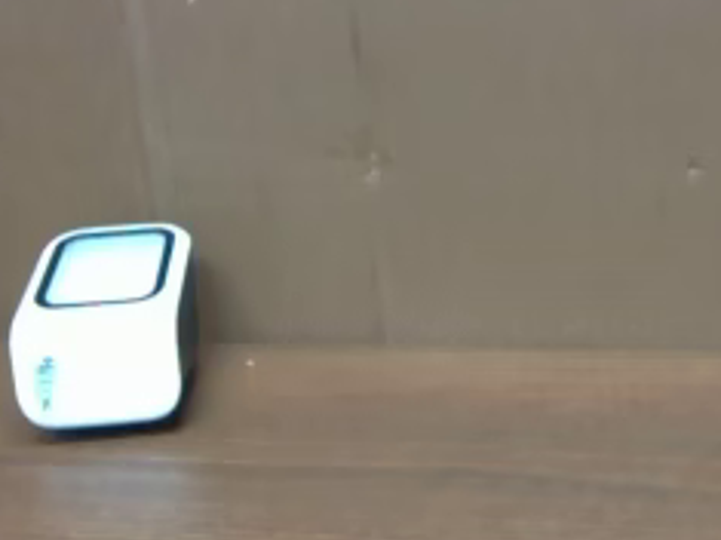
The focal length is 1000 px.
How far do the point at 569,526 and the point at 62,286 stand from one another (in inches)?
12.59

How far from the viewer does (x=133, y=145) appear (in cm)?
66.6

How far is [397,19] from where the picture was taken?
59.3cm

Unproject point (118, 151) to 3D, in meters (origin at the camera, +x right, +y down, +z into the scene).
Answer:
(-0.153, -0.074, 0.669)

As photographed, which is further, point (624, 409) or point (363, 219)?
point (363, 219)

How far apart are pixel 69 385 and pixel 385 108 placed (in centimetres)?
24.2

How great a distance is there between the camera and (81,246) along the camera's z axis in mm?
623

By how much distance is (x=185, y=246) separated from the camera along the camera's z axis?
61.8 centimetres

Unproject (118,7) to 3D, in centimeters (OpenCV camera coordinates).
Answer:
(-14.4, -15.6, 63.7)

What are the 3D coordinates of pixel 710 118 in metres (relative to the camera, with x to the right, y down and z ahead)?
(0.200, -0.086, 0.561)

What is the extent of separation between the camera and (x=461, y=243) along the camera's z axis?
625mm

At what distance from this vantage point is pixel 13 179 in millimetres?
698

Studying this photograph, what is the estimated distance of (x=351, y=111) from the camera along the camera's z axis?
61.8 centimetres

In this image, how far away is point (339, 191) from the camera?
0.637 m

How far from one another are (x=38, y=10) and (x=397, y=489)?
0.380 metres

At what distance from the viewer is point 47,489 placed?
0.519 metres

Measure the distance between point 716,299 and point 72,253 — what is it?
39.0 centimetres

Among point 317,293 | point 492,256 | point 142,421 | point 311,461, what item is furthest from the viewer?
point 317,293

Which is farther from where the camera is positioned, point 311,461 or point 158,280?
point 158,280

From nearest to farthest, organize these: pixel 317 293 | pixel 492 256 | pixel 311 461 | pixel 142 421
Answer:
pixel 311 461, pixel 142 421, pixel 492 256, pixel 317 293

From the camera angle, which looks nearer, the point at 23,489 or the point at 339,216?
the point at 23,489

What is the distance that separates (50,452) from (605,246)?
34.2 cm

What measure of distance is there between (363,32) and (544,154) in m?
0.128
